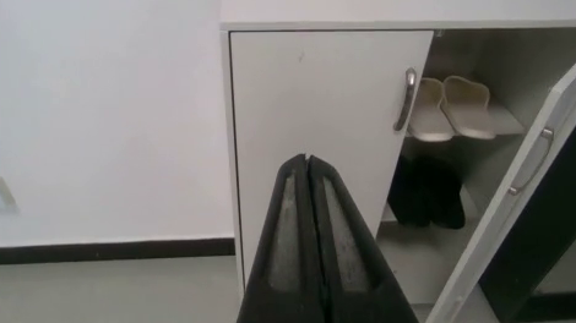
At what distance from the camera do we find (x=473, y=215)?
93.0 centimetres

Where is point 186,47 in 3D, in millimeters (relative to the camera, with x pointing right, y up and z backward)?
(-210, 237, -843)

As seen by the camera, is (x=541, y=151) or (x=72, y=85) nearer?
(x=541, y=151)

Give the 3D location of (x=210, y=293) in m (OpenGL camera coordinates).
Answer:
(-0.228, -0.386, -1.154)

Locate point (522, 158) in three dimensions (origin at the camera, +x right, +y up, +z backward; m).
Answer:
(0.386, 0.004, -0.675)

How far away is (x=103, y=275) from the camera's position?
1171 mm

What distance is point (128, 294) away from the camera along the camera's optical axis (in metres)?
1.134

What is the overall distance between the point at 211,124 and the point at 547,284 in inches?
36.24

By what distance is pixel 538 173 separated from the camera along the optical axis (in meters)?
0.736

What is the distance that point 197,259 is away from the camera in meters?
1.231

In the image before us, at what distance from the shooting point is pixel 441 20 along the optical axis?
0.541 m

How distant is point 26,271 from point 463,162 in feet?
4.184

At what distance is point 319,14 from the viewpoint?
539mm

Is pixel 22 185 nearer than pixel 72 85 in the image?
No

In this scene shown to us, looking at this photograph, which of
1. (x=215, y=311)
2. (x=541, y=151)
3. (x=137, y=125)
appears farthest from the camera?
(x=215, y=311)

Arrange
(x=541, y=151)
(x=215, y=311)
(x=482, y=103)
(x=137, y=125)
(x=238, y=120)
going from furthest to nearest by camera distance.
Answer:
1. (x=215, y=311)
2. (x=137, y=125)
3. (x=482, y=103)
4. (x=541, y=151)
5. (x=238, y=120)

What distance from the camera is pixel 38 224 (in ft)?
3.617

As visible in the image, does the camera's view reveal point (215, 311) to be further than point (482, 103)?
Yes

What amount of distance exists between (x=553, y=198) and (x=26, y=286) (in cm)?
141.4

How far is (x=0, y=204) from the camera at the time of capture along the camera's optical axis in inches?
39.77

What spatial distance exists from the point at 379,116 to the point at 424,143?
474 millimetres

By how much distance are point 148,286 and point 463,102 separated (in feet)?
3.155

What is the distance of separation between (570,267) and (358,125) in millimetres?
721
